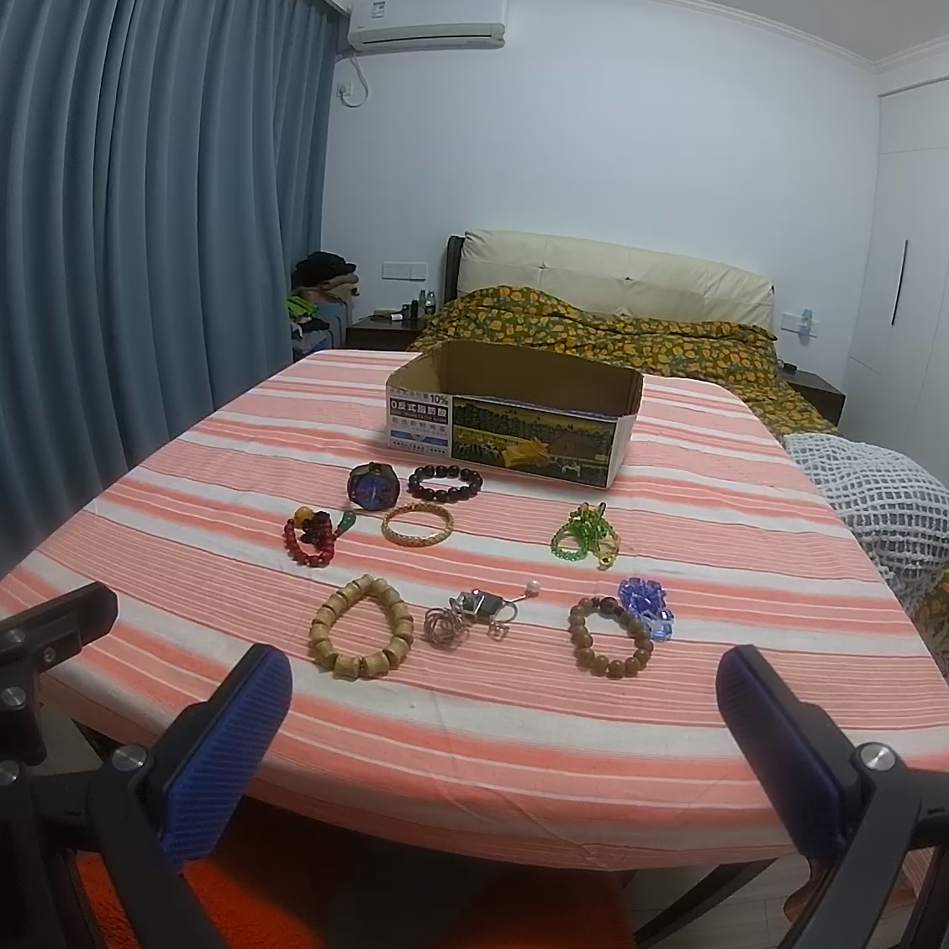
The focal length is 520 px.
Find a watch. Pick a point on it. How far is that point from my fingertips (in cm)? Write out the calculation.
Where the fingertips would meet: at (505, 635), depth: about 12.9 cm
Watch: at (373, 487), depth: about 49.5 cm
Forward = object depth - fingertip depth = 49.5 - 12.9 = 36.6 cm
Right of the fingertips: about -12.6 cm
Down from the fingertips: about -4.3 cm
Straight-line distance = sqrt(forward^2 + right^2 + down^2) = sqrt(36.6^2 + (-12.6)^2 + (-4.3)^2) = 38.9 cm
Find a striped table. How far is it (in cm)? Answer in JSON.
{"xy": [596, 737], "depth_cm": 29.0}
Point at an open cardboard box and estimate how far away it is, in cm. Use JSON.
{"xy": [512, 426], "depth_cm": 57.0}
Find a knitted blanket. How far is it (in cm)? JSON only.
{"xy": [890, 502], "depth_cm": 85.1}
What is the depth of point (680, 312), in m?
2.416
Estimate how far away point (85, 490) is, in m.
1.206
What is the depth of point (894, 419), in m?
2.057
